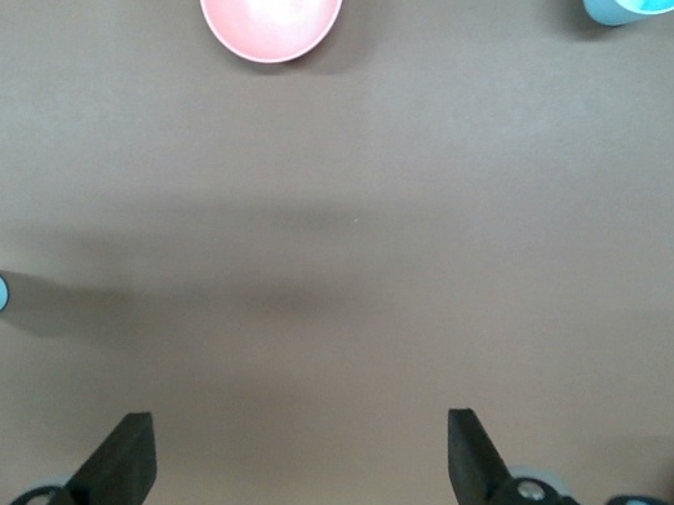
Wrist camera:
- What depth would a depth sensor at the camera report for the point at (x=149, y=29) in inches? Leave out the unit.
= 20.3
- Please compute the straight-line distance between the point at (x=110, y=103) and the point at (x=140, y=292). Measure in inches. Leave out the unit.
= 8.4
- Is the point at (x=140, y=292) more than 10 inches from where the picture was taken? (yes/no)
= yes
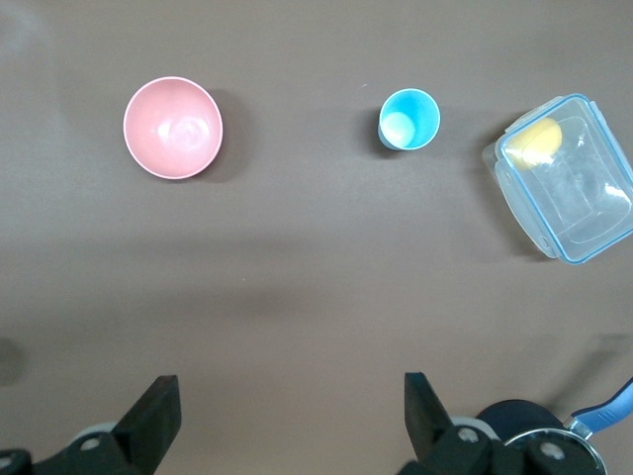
- What depth would a depth sensor at the camera report for the point at (x=317, y=280) in inches? Leave out the unit.
= 23.0
- Please compute the straight-line distance between the point at (x=384, y=136) and the point at (x=255, y=97). Measure in inches. Leave out the unit.
= 7.8
- Is the point at (x=74, y=414) more than 11 inches from where the picture was taken? (yes/no)
= yes
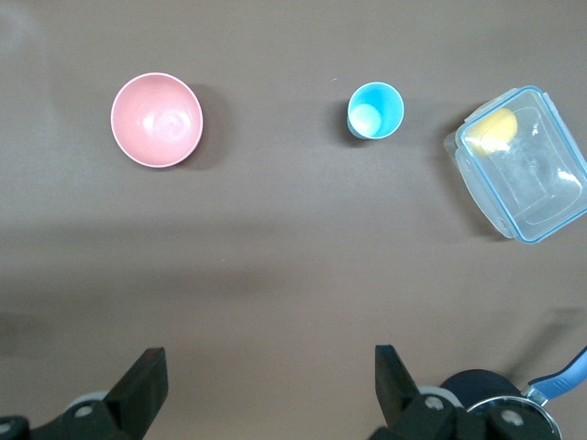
- What depth would a depth sensor at the camera report for the point at (x=435, y=88) in inches? Leave out the unit.
= 21.8
- Please compute the straight-line distance between the point at (x=441, y=227) and the point at (x=522, y=139). Measure in inches. Leave out the unit.
= 6.8
- Is the point at (x=441, y=227) more than 50 inches from where the picture was taken? (yes/no)
= no
